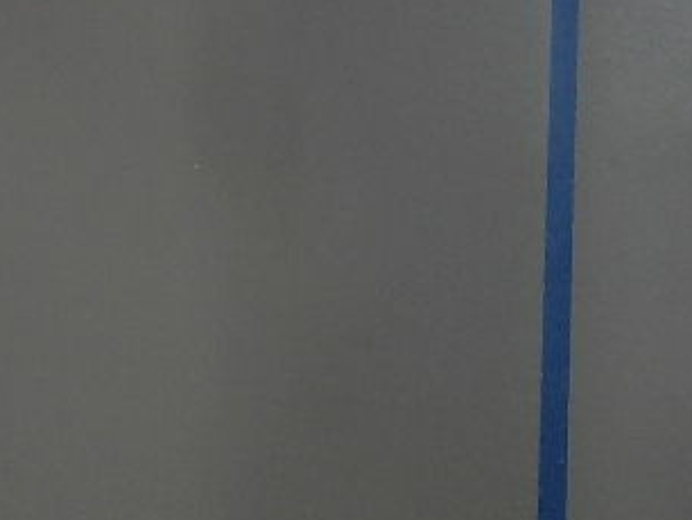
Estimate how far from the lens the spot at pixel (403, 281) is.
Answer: It's about 0.382m away.
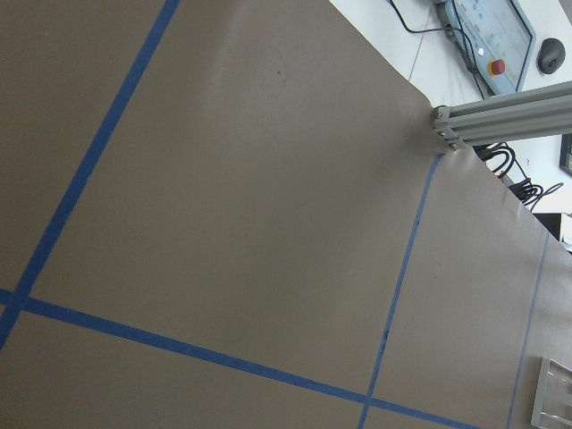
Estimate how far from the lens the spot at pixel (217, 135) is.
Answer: It's about 0.386m away.
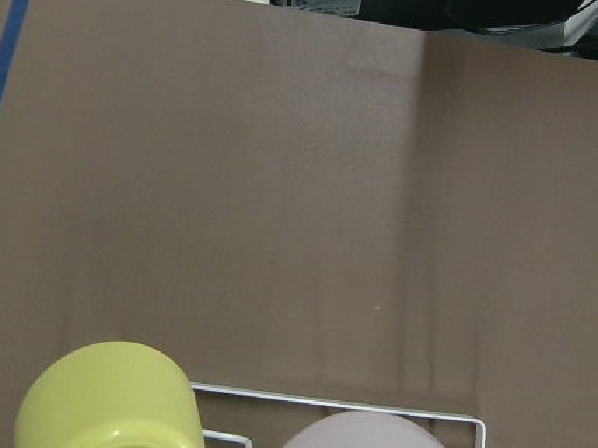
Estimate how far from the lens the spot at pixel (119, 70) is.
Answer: It's about 0.401m away.
